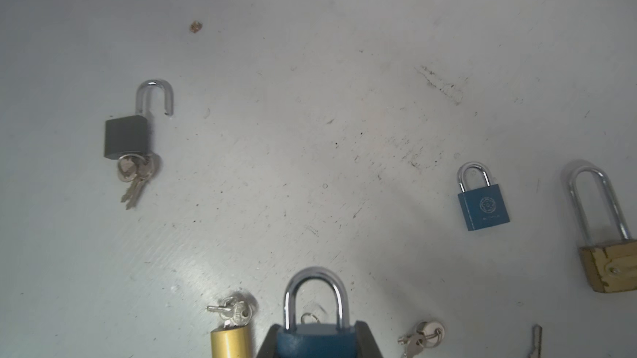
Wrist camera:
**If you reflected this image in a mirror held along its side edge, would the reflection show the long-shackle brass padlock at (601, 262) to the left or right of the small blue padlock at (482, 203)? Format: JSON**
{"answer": "left"}

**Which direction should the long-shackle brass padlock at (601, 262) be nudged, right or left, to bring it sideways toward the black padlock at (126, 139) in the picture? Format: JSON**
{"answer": "left"}

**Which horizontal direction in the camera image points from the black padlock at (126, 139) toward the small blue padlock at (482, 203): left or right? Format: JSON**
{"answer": "right"}

